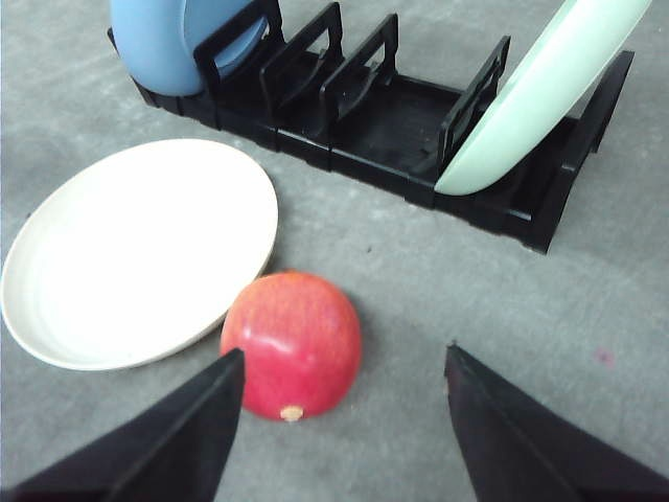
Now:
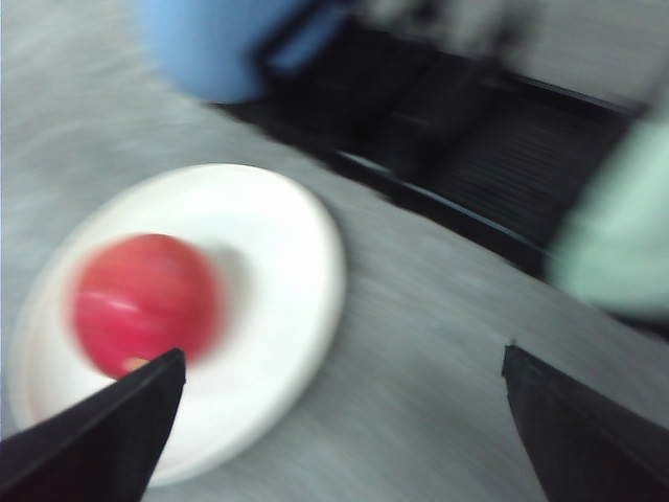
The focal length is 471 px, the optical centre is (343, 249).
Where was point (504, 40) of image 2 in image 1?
[385, 46]
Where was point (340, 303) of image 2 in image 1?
[275, 236]
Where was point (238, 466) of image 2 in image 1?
[200, 356]
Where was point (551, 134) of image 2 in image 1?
[423, 113]
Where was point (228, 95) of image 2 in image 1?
[175, 87]
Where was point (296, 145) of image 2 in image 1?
[231, 129]
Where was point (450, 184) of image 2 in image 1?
[354, 149]
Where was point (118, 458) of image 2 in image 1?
on the gripper
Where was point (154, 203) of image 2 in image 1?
[110, 172]
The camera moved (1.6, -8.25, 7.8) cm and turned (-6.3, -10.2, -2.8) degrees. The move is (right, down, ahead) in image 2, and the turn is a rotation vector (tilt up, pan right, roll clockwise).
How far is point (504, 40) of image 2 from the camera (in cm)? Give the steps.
Same point in image 1: (385, 46)
Lens distortion: small
With the camera's turn undone = (385, 46) rotated by (6.3, 10.2, 2.8) degrees = (489, -23)
Parallax in y = -23 - 40 = -63 px
Pixels from centre = -23 - 249 = -272 px
Depth = (focal length * move down - pixels from centre * move ahead) / parallax = (471 * (-8.25) - (-272) * 7.8) / (-63) = (-3885.75 - (-2121.6)) / (-63) = -1764.15 / (-63) = 28.0 cm
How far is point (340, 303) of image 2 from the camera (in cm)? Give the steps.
Same point in image 1: (275, 236)
Lens distortion: small
With the camera's turn undone = (275, 236) rotated by (6.3, 10.2, 2.8) degrees = (361, 183)
Parallax in y = 183 - 303 = -120 px
Pixels from centre = 183 - 249 = -66 px
Depth = (focal length * move down - pixels from centre * move ahead) / parallax = (471 * (-8.25) - (-66) * 7.8) / (-120) = (-3885.75 - (-514.8)) / (-120) = -3370.95 / (-120) = 28.1 cm
